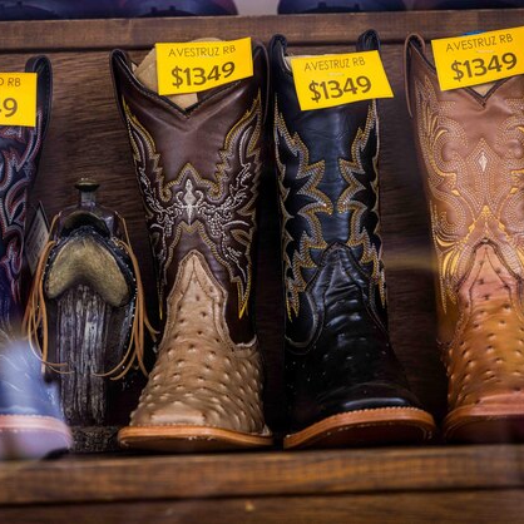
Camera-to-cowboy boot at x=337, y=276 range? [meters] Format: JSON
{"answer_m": 1.21}
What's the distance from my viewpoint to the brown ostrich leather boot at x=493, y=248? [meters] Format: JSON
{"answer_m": 1.21}
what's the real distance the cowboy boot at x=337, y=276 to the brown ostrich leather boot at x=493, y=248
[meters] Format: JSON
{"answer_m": 0.12}
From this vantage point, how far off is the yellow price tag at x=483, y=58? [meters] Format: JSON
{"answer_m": 1.26}
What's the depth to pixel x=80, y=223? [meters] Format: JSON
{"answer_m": 1.20}
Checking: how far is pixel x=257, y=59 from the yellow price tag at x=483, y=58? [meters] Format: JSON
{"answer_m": 0.18}
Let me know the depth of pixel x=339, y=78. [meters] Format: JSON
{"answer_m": 1.25}
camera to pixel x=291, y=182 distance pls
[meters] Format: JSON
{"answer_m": 1.25}
